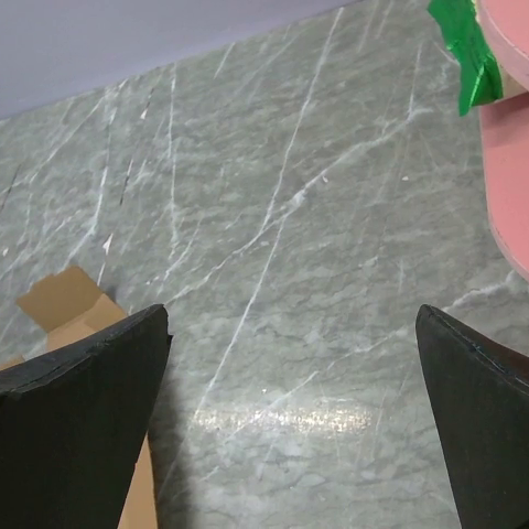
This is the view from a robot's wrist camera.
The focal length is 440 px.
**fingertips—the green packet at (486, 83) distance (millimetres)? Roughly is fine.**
243 millimetres

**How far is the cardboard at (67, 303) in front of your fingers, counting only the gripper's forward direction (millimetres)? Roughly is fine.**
168 millimetres

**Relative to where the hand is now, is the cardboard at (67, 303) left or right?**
left

